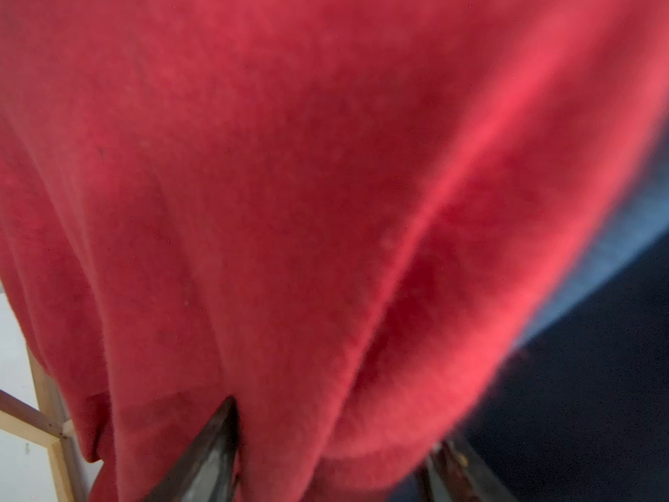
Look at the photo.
[request] Who's closer to the camera, the surface at (x=61, y=20) or the surface at (x=17, y=334)? Reply in plain English.
[reply] Weighing the surface at (x=61, y=20) against the surface at (x=17, y=334) for camera distance, the nearer is the surface at (x=61, y=20).
[request] What distance is the surface at (x=88, y=183) from the camera at? A rough figure will do. Reply in plain English.
[reply] The photo places the surface at (x=88, y=183) at a depth of 79 millimeters.
[request] What's the range from the camera to the surface at (x=435, y=483)? A rough figure will do. Reply in plain English.
[reply] In camera coordinates, the surface at (x=435, y=483) has a depth of 71 millimeters.
[request] how far the surface at (x=435, y=483) from the surface at (x=17, y=334)
A rough figure will do. Reply in plain English.
[reply] From the surface at (x=435, y=483) to the surface at (x=17, y=334) it is 571 millimeters.
[request] How long would a straight line from the surface at (x=6, y=255) to the surface at (x=116, y=44) be? A rough figure will do. Reply in plain English.
[reply] Straight-line distance, the surface at (x=6, y=255) to the surface at (x=116, y=44): 172 millimeters.
[request] Who's closer to the camera, the surface at (x=6, y=255) or the surface at (x=3, y=399)? Reply in plain English.
[reply] Looking at the surface at (x=6, y=255) and the surface at (x=3, y=399), the camera sits closer to the surface at (x=6, y=255).
[request] For the log: distance between the surface at (x=3, y=399) and the surface at (x=61, y=20)? A rough figure will do. Reply in plain English.
[reply] The surface at (x=3, y=399) and the surface at (x=61, y=20) are 338 millimeters apart.
[request] What is the depth value of the surface at (x=116, y=44)? A rough figure will do. Reply in plain English.
[reply] From where the picture was taken, the surface at (x=116, y=44) is about 58 millimeters away.
